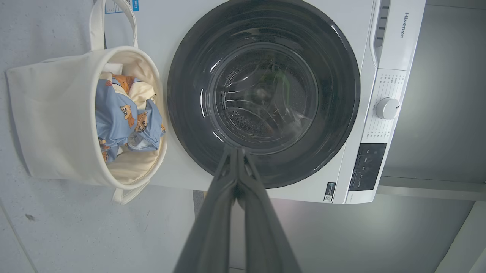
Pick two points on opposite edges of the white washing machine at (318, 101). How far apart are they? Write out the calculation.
Physical size ≈ 59.7 cm
Edges: (166, 101), (401, 101)
Size in the image = 401 - 166 = 235 px
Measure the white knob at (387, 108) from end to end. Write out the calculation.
Physical size ≈ 5.3 cm
Edges: (376, 105), (398, 111)
Size in the image = √((398 - 376)² + (111 - 105)²) = 23 px
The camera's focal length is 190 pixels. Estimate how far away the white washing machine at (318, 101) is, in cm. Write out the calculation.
Distance = focal length · physical size / size in the image = 190 · 59.7 / 235 = 48.3 cm
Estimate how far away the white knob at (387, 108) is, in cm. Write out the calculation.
Distance = focal length · physical size / size in the image = 190 · 5.3 / 23 = 43.8 cm
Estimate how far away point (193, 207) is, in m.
1.384
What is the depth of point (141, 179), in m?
0.419
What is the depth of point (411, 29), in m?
0.411
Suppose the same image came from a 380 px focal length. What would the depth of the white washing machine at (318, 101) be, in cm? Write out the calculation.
Distance = focal length · physical size / size in the image = 380 · 59.7 / 235 = 96.5 cm
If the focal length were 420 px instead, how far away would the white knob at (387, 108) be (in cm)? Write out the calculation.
Distance = focal length · physical size / size in the image = 420 · 5.3 / 23 = 96.8 cm
